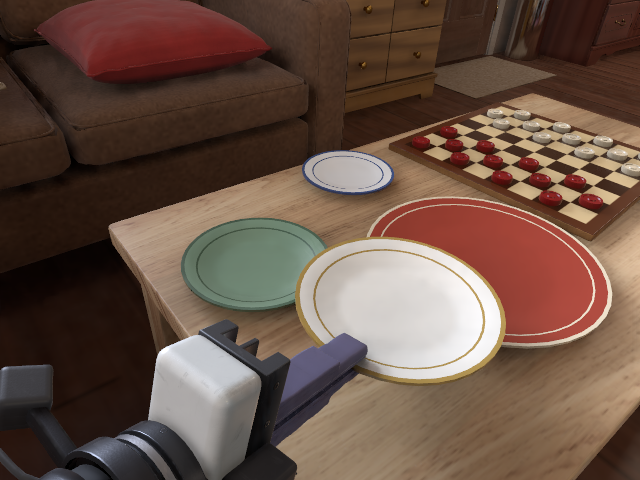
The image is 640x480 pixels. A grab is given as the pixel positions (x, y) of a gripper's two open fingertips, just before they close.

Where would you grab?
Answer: [[571, 193], [610, 213]]

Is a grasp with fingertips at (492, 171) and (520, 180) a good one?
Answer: No

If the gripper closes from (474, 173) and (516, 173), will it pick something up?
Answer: No

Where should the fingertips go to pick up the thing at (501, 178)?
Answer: [[484, 176], [518, 183]]

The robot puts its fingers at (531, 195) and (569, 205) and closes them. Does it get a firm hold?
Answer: Yes

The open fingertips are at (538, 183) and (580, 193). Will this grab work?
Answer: No

